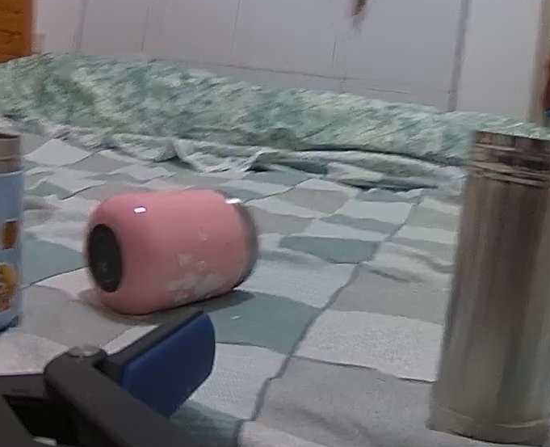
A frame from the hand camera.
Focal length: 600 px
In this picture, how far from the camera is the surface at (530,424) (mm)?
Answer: 252 mm from the camera.
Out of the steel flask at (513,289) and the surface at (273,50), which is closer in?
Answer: The steel flask at (513,289) is the nearer one.
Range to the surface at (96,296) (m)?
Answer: 0.418 m or so.
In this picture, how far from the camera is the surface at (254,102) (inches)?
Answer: I'd say 51.5 in.
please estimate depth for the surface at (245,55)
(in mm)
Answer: 2432 mm, roughly.
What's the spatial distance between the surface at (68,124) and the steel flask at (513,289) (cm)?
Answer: Best guess: 124.2 cm.
